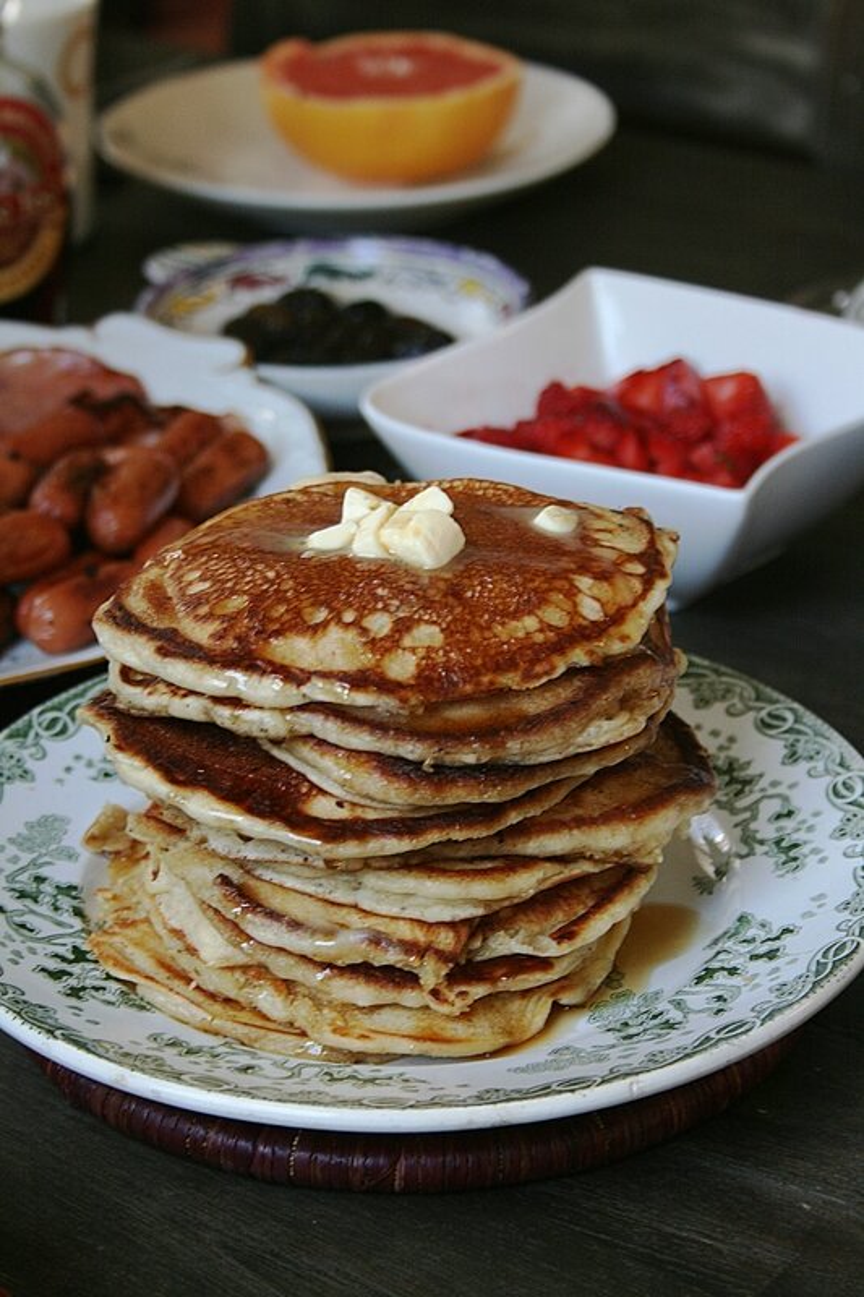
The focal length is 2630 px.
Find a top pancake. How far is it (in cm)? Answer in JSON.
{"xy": [386, 607], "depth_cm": 60.9}
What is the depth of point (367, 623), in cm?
60.7
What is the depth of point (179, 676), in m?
0.611
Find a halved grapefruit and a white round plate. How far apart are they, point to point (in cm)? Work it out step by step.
Halved grapefruit: at (391, 102), depth ≈ 106.1 cm
White round plate: at (302, 196), depth ≈ 105.4 cm
Difference across the image ≈ 5.3 cm
Depth difference = 106.1 − 105.4 = 0.7 cm
Straight-line distance = √(difference across the image² + depth difference²) = √(5.3² + 0.7²) = 5.3 cm
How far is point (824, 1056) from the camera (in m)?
0.629
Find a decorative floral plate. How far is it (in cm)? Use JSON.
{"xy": [344, 278], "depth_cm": 99.5}
